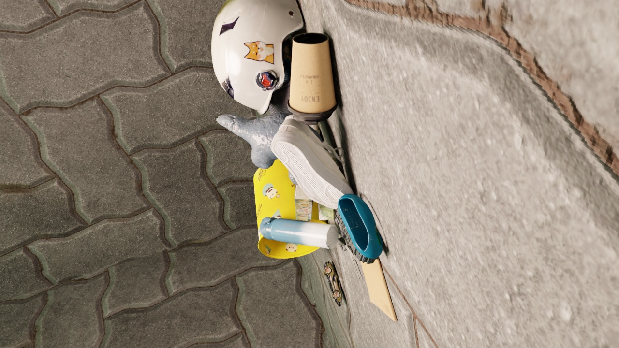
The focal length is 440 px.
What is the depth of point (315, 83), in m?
0.732
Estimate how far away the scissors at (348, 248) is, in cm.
113.6
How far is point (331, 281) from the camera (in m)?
1.514
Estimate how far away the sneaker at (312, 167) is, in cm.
87.6
